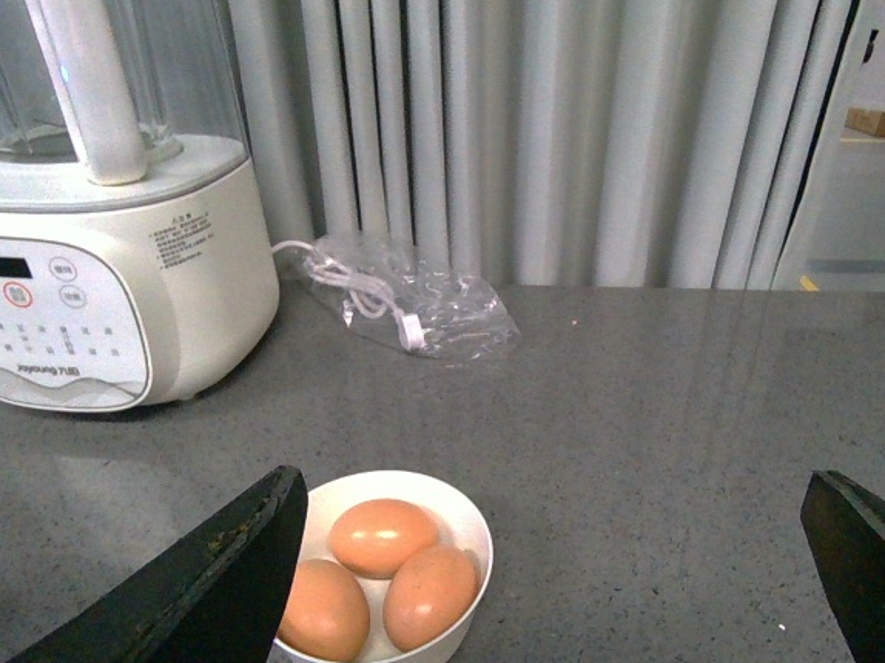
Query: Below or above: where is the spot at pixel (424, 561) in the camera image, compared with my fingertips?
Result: Below.
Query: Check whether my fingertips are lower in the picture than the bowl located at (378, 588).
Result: No.
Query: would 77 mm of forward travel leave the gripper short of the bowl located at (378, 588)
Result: Yes.
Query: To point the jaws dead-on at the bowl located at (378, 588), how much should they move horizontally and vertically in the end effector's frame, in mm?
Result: 70 to the left, then 203 down
